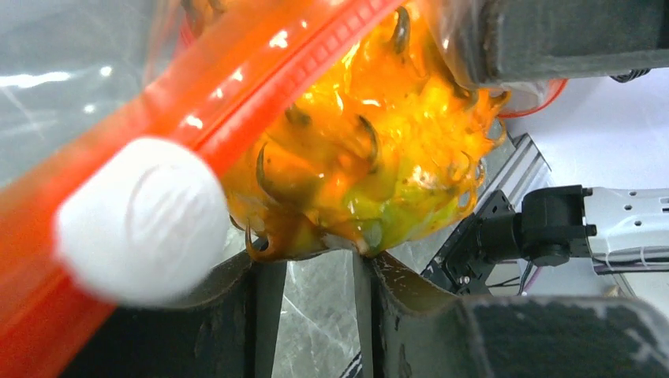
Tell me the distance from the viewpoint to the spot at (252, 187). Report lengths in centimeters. 9.5
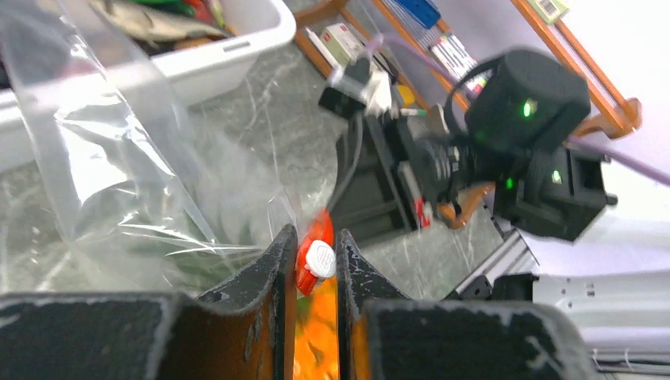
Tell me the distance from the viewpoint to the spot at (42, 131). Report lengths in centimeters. 27.8
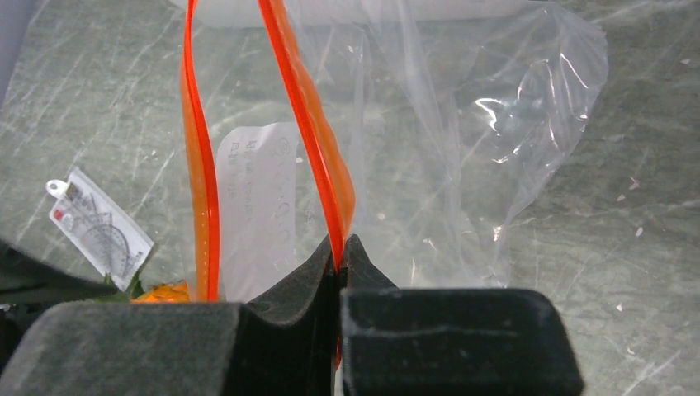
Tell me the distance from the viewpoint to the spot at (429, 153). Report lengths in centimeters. 36.1
